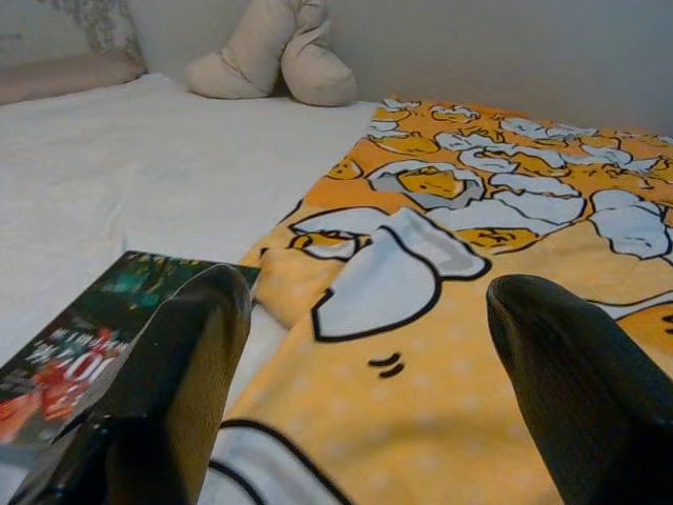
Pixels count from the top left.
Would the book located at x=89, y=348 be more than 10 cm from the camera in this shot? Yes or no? Yes.
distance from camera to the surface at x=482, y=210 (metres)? It's roughly 0.560 m from the lens.
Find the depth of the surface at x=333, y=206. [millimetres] The camera is 542 mm from the surface at x=333, y=206.
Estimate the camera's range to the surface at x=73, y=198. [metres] Maybe 0.538 m.
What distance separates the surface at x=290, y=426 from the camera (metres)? About 0.251 m from the camera.
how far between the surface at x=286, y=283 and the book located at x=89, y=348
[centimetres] 15.2 cm
